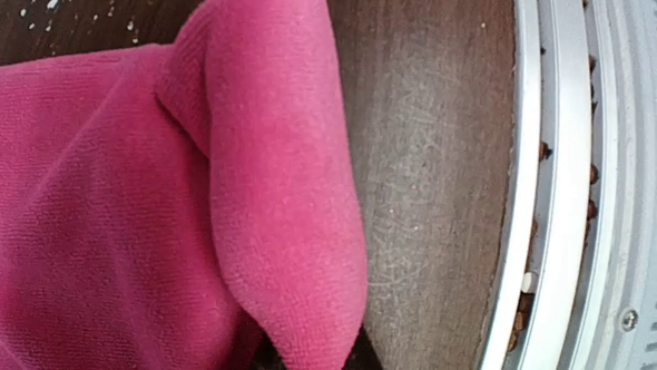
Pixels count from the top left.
Q: distance from camera to the bright pink towel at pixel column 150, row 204, in millimetres? No need to be exact. Return JSON.
A: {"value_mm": 91}
Q: Does the extended centerline of the gripper come within 30 millimeters of the bright pink towel? Return JSON.
A: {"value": false}
